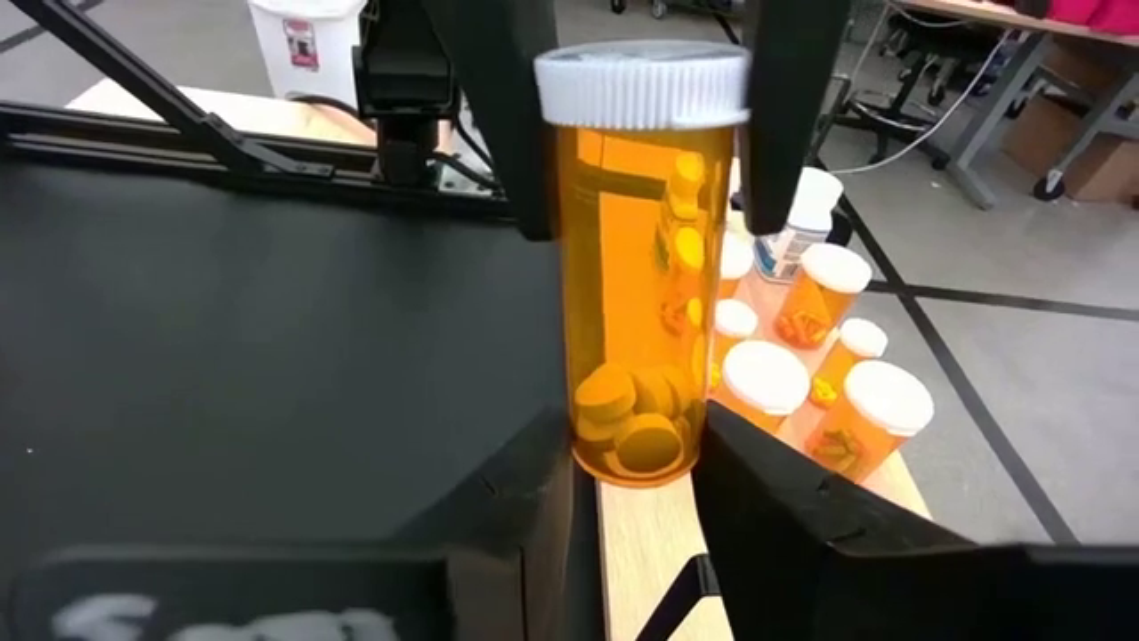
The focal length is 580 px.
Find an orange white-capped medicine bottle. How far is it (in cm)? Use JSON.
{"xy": [860, 344], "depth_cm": 34.0}
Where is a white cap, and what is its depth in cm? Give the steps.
Position in the image: (627, 82)
Endpoints: (538, 85), (744, 85)
Size in the image = 744 − 538 = 206 px
Actual size ≈ 2.4 cm
Depth = focal length × actual size / size in the image = 580 × 2.4 / 206 = 6.8 cm
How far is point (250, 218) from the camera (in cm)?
49.4
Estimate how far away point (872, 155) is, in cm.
281.1
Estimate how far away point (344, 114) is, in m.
0.637
